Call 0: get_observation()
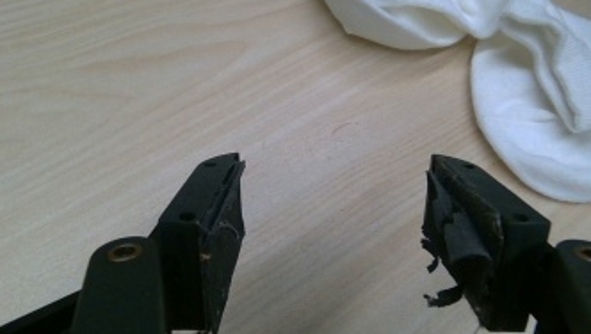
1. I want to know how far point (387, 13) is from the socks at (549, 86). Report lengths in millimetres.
79 millimeters
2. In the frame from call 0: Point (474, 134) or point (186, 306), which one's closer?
point (186, 306)
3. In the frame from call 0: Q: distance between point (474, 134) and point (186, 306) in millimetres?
134 millimeters
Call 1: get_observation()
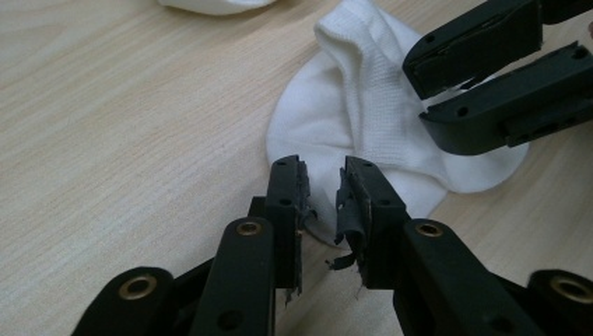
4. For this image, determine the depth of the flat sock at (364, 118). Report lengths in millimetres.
114 millimeters
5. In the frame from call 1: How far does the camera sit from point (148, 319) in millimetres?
45 millimeters
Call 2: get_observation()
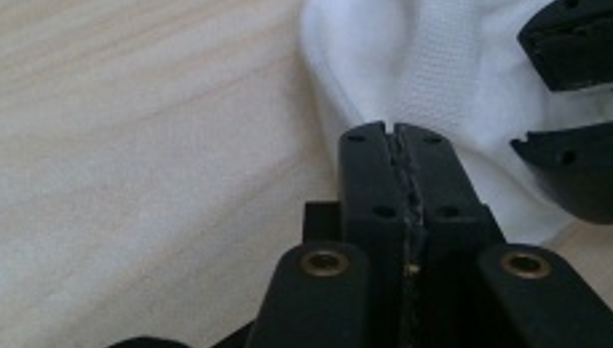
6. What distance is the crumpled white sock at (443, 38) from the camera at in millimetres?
116 millimeters
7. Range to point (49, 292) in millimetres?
114 millimeters
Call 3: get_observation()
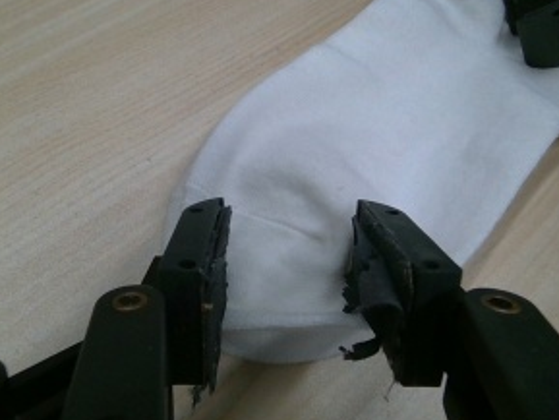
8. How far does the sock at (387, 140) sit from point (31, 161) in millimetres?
106 millimeters
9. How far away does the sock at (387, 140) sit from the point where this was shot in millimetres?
133 millimeters
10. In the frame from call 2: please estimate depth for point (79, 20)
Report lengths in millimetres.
136 millimeters
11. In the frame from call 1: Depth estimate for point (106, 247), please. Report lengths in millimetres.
102 millimeters
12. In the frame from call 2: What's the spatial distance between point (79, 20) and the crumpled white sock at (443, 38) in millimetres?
83 millimeters
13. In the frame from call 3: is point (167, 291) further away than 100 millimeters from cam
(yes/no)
no
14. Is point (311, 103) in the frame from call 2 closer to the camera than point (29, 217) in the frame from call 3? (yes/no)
no
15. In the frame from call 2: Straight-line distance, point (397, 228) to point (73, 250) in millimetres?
77 millimeters
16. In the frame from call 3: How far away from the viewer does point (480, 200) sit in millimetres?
130 millimeters
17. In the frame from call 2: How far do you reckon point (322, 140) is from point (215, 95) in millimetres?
26 millimeters
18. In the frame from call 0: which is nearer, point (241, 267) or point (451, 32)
point (241, 267)
